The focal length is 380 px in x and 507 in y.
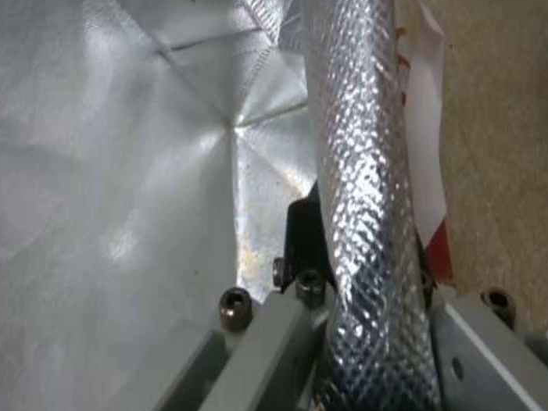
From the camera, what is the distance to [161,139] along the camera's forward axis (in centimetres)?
26.0

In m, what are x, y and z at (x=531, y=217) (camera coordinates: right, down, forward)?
(0.293, 0.011, 0.406)

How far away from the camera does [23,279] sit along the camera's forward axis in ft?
0.666

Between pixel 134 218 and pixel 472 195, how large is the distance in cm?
37.9

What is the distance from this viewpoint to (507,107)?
467 mm

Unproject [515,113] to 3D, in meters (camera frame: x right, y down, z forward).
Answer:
(0.314, -0.089, 0.461)

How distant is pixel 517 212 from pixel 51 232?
0.447 metres

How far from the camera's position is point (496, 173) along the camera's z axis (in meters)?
0.438

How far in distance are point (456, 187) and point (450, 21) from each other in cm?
22.5

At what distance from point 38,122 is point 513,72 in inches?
21.22

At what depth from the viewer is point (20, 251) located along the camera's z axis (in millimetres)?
205

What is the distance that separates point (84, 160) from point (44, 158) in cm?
2.0

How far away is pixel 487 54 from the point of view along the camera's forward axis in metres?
0.507

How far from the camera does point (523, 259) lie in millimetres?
393

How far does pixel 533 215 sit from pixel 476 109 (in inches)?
5.11

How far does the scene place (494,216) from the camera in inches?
16.50

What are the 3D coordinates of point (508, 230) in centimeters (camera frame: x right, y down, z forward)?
(26.7, 2.2, 40.9)

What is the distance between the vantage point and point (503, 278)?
39.3cm
